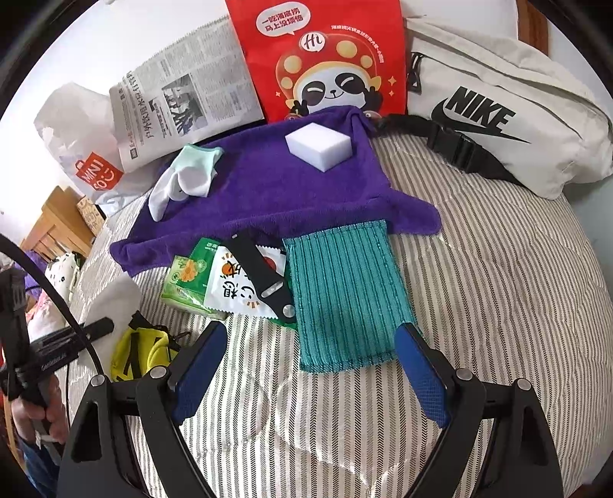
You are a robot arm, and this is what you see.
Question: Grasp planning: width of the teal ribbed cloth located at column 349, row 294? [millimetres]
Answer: 85 millimeters.

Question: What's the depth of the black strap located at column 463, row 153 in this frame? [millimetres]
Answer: 231 millimeters.

